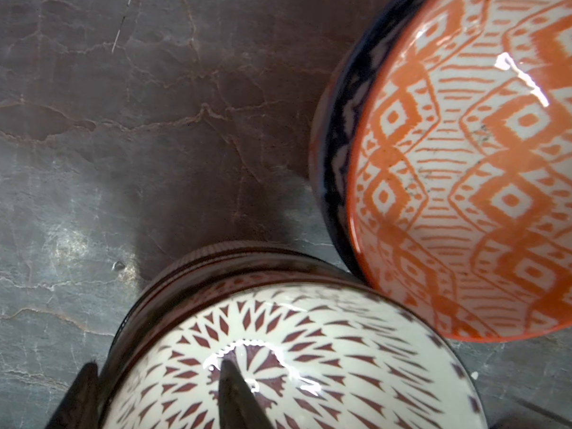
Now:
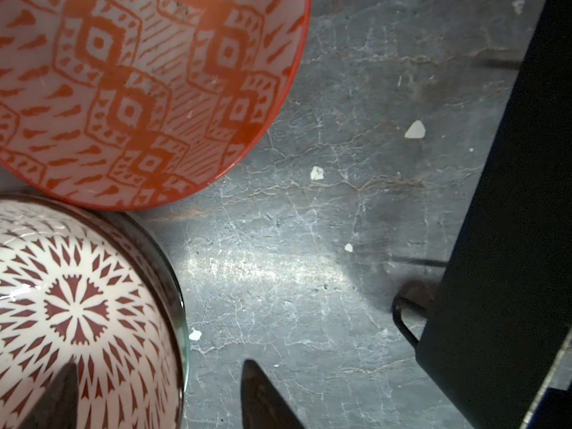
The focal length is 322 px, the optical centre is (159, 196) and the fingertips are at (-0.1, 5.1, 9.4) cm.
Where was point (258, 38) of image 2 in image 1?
out of view
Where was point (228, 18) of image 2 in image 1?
[529, 172]
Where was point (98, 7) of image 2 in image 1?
[416, 86]
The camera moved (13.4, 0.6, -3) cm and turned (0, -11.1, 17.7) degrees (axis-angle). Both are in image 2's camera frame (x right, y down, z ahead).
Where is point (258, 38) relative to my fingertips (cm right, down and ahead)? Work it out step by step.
In image 1: out of view, so can't triangulate
Estimated depth ≈ 11.0 cm
Right of the camera ≈ 3.4 cm
Down from the camera ≈ -5.1 cm
Offset = (right, down, depth) - fingertips = (3.4, -5.1, 11.0) - (-0.1, 5.1, 9.4) = (3.5, -10.2, 1.6) cm
If I closed now, would that point be between the fingertips? no
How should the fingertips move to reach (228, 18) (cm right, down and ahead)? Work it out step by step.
In image 1: (529, 172)
Lens distortion: small
Without the rotation = (529, 172) rotated by (0, 11.1, -17.7) degrees = (680, 8)
Disparity in x = 680 - 228 = 452 px
Pixels from centre = 680 - 159 = 521 px
Depth = (focal length * move right - pixels from centre * move ahead) / disparity = (322 * 13.4 - 521 * (-3)) / 452 = (4314.8 - (-1563)) / 452 = 5877.8 / 452 = 13.0 cm
Right of the camera ≈ 2.8 cm
Down from the camera ≈ -6.7 cm
Offset = (right, down, depth) - fingertips = (2.8, -6.7, 13.0) - (-0.1, 5.1, 9.4) = (2.9, -11.8, 3.6) cm
If I closed now, would that point be between the fingertips? no
